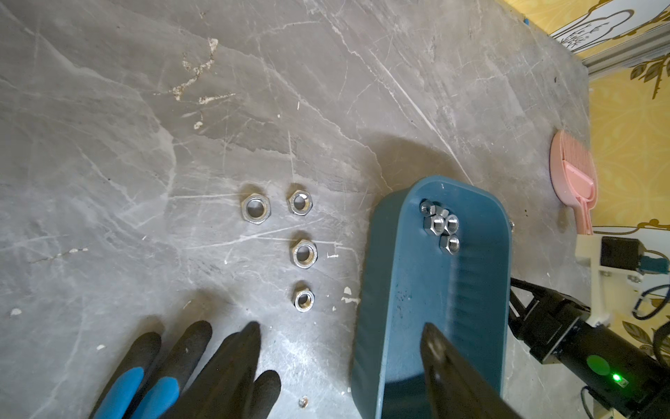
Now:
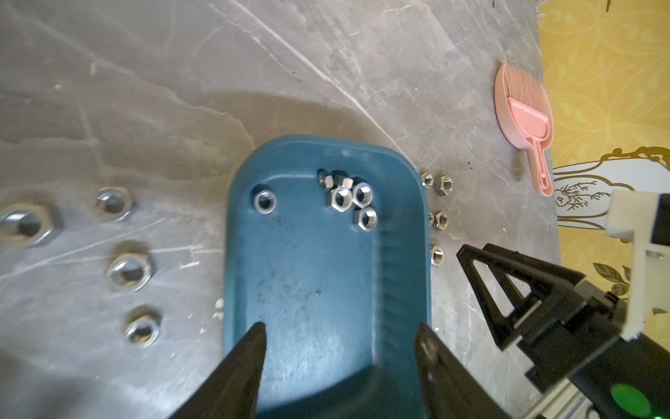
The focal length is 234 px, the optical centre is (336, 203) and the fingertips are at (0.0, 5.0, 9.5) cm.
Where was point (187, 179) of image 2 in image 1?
[339, 192]
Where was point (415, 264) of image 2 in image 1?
[495, 289]
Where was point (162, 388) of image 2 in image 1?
[304, 347]
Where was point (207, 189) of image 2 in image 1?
[349, 201]
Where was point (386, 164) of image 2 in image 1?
[482, 205]
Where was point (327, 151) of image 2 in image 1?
[444, 188]
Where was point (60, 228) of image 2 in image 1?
[269, 214]
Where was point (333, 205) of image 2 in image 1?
[431, 229]
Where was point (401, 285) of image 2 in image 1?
[477, 303]
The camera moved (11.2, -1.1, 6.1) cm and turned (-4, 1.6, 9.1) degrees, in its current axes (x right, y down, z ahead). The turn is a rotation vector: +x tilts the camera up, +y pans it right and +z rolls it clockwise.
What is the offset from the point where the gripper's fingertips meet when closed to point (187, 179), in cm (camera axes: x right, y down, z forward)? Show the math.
Same point in image 1: (339, 192)
Lens distortion: small
Without the rotation = (339, 192) rotated by (4, -1.6, -9.1) degrees = (329, 176)
Disparity in x = 329 - 187 = 142 px
Pixels from centre = 329 - 336 = -7 px
Depth = (focal length * move right - pixels from centre * move ahead) / disparity = (234 * 11.2 - (-7) * 6.1) / 142 = (2620.8 - (-42.7)) / 142 = 2663.5 / 142 = 18.8 cm
Right of the camera = (x - centre x) * depth / focal length = (187 - 336) * 18.8 / 234 = -12.0 cm
Down from the camera = (y - centre y) * depth / focal length = (179 - 203) * 18.8 / 234 = -1.9 cm
From the fingertips = (right, down, depth) - fingertips = (-12.0, -1.9, 18.8) - (0.0, 5.0, 9.5) = (-12.0, -6.9, 9.3) cm
Between the fingers? no
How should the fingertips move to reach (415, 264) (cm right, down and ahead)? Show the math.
Same point in image 1: (495, 289)
Lens distortion: small
Without the rotation = (495, 289) rotated by (4, -1.6, -9.1) degrees = (493, 245)
Disparity in x = 493 - 415 = 78 px
Pixels from centre = 493 - 336 = 157 px
Depth = (focal length * move right - pixels from centre * move ahead) / disparity = (234 * 11.2 - 157 * 6.1) / 78 = (2620.8 - 957.7) / 78 = 1663.1 / 78 = 21.3 cm
Right of the camera ~ 7.2 cm
Down from the camera ~ 5.2 cm
From the fingertips = (right, down, depth) - fingertips = (7.2, 5.2, 21.3) - (0.0, 5.0, 9.5) = (7.2, 0.2, 11.8) cm
Between the fingers? no
